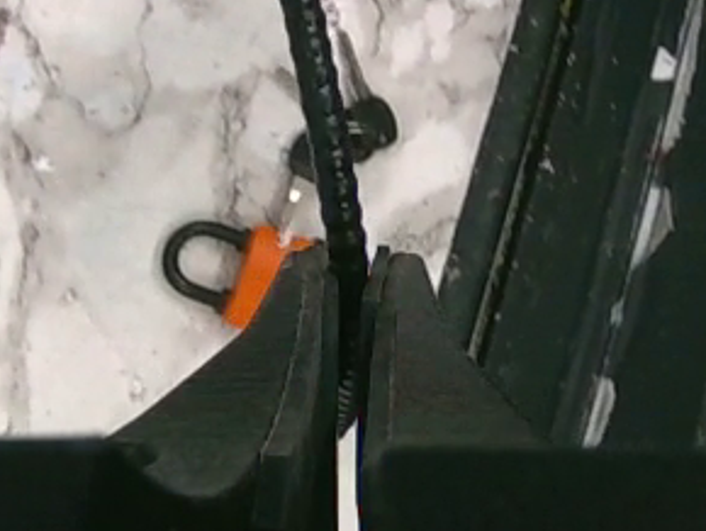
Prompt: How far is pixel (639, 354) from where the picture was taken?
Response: 0.465 m.

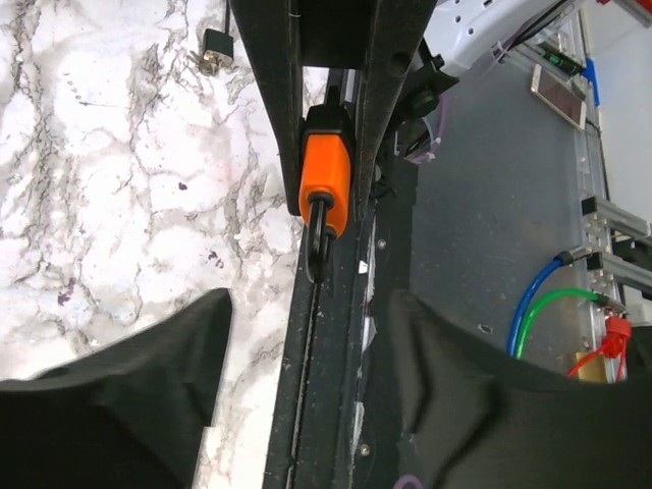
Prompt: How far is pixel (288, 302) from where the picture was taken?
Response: 0.437 m.

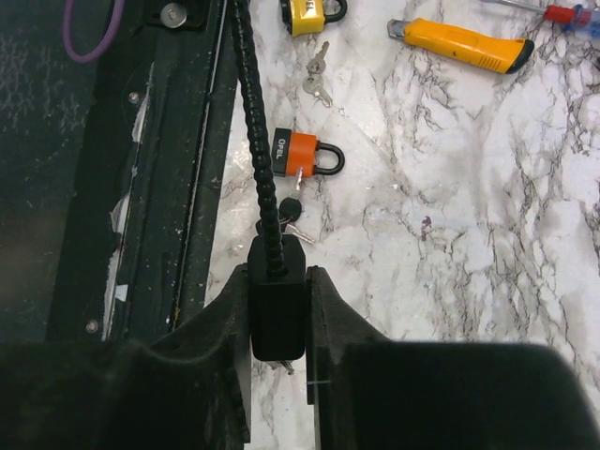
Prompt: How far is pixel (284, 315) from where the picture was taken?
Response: 0.118 m.

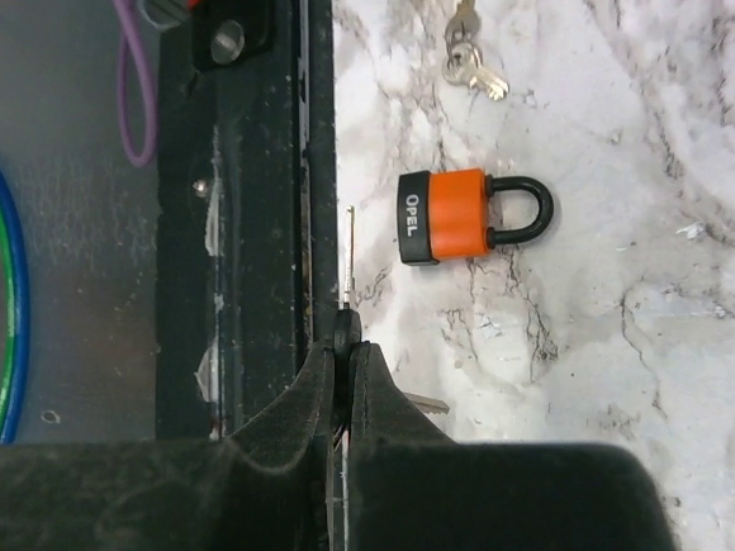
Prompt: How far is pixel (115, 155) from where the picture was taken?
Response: 0.404 m.

